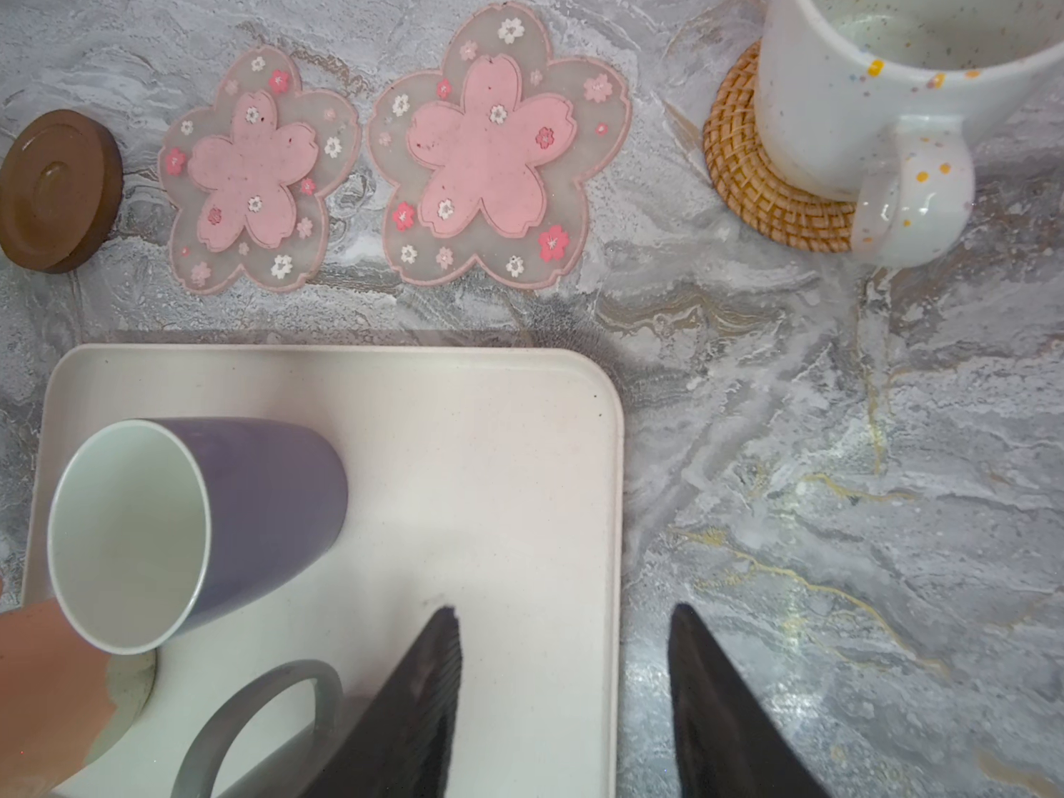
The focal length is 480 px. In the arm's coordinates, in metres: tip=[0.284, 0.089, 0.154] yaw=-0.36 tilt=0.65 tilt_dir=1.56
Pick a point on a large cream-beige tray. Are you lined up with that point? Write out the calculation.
Large cream-beige tray: at (465, 424)
Going straight down, the gripper lands at: (630, 512)
Gap right in the picture ≈ -0.084 m
Gap up in the picture ≈ 0.040 m
Picture right, in the arm's axes = (cos(yaw), sin(yaw)) = (cos(-0.36), sin(-0.36)) = (0.936, -0.352)
Picture up, in the arm's axes = (-sin(yaw), cos(yaw)) = (0.352, 0.936)
Move = gap right × picture right + gap up × picture up = -0.084 × (0.936, -0.352) + 0.040 × (0.352, 0.936) = (-0.065, 0.067) m
Target = tip + move = (0.284, 0.089) + (-0.065, 0.067) = (0.219, 0.156) m
Distance to move = √((-0.065)² + 0.067²) = 0.093 m
Lined up (within 0.02 m)? 0.093 ≥ 0.02, so no
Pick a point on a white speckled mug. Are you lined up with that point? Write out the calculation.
White speckled mug: at (858, 88)
Going straight down, the gripper lands at: (630, 512)
Gap right in the picture ≈ 0.077 m
Gap up in the picture ≈ 0.126 m
Picture right, in the arm's axes = (cos(yaw), sin(yaw)) = (cos(-0.36), sin(-0.36)) = (0.936, -0.352)
Picture up, in the arm's axes = (-sin(yaw), cos(yaw)) = (0.352, 0.936)
Move = gap right × picture right + gap up × picture up = 0.077 × (0.936, -0.352) + 0.126 × (0.352, 0.936) = (0.116, 0.091) m
Target = tip + move = (0.284, 0.089) + (0.116, 0.091) = (0.400, 0.180) m
Distance to move = √(0.116² + 0.091²) = 0.147 m
Lined up (within 0.02 m)? 0.147 ≥ 0.02, so no
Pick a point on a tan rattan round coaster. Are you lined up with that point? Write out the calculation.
Tan rattan round coaster: at (754, 163)
Going straight down, the gripper lands at: (630, 512)
Gap right in the picture ≈ 0.063 m
Gap up in the picture ≈ 0.152 m
Picture right, in the arm's axes = (cos(yaw), sin(yaw)) = (cos(-0.36), sin(-0.36)) = (0.936, -0.352)
Picture up, in the arm's axes = (-sin(yaw), cos(yaw)) = (0.352, 0.936)
Move = gap right × picture right + gap up × picture up = 0.063 × (0.936, -0.352) + 0.152 × (0.352, 0.936) = (0.112, 0.120) m
Target = tip + move = (0.284, 0.089) + (0.112, 0.120) = (0.396, 0.209) m
Distance to move = √(0.112² + 0.120²) = 0.164 m
Lined up (within 0.02 m)? 0.164 ≥ 0.02, so no
